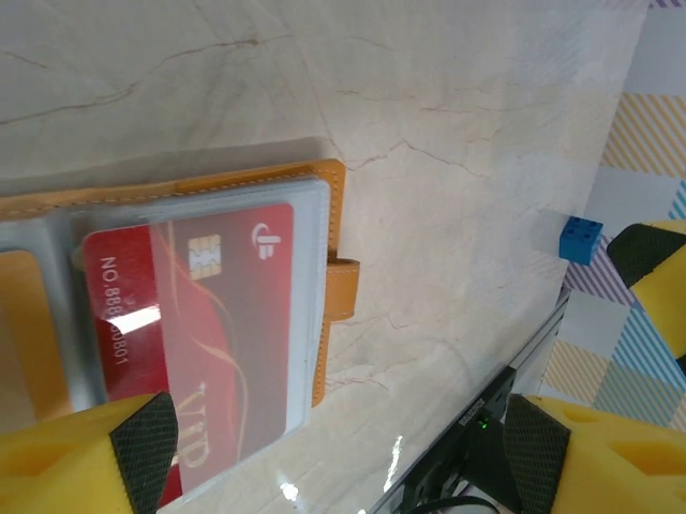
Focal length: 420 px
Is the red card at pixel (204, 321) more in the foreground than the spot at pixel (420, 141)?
Yes.
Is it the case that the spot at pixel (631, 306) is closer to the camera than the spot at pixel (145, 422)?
No.
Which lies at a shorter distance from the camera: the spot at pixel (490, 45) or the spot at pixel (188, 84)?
Going with the spot at pixel (188, 84).
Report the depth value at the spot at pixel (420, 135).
Close to 184 mm.
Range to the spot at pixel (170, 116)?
Depth: 101 mm.
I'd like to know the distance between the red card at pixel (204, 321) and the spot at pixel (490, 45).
Straight line: 188 mm.
